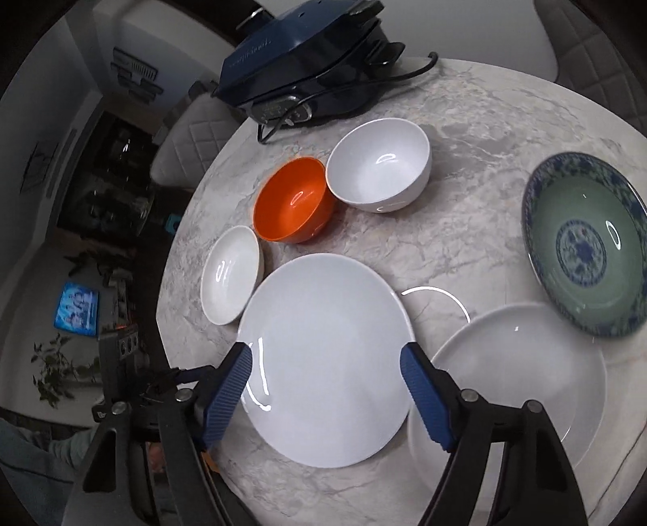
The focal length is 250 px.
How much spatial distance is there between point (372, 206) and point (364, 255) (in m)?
0.061

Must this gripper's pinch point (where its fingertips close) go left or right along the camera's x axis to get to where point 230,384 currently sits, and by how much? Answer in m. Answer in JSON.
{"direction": "left", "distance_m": 0.040}

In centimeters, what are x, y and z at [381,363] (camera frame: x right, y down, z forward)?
(5.2, 7.7, 21.6)

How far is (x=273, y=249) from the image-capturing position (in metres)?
0.339

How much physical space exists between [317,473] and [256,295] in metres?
0.226

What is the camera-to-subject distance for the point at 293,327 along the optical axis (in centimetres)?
28.5

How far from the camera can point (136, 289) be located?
3.316 m

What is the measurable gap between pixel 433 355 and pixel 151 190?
4570 mm

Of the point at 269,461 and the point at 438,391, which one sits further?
the point at 269,461

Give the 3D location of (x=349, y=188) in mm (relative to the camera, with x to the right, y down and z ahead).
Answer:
(26, -98, 251)

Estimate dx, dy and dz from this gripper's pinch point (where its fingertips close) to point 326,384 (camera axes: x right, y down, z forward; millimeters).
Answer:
(0, 72, 113)

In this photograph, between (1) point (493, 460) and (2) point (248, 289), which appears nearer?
(1) point (493, 460)

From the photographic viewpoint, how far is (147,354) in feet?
8.280

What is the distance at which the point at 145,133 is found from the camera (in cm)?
330.2

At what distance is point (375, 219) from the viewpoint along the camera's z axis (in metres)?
0.258

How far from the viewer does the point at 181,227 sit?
596 mm

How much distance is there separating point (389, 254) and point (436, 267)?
50 millimetres

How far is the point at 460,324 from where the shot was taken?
0.185m

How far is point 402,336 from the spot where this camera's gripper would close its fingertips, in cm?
10.3

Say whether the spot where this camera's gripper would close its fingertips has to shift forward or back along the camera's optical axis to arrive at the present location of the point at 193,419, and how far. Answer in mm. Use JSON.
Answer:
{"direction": "back", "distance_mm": 62}

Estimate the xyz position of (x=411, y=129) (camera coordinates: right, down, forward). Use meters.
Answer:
(0.085, -0.149, 0.200)

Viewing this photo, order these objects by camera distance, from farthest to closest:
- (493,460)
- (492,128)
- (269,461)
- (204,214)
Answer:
(204,214)
(269,461)
(492,128)
(493,460)

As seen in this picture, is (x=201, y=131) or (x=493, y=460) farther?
(x=201, y=131)

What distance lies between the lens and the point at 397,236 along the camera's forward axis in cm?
23.8

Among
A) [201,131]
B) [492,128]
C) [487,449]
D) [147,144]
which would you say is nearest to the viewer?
[487,449]

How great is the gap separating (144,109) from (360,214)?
16.426ft

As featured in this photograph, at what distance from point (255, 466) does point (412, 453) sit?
0.236 m
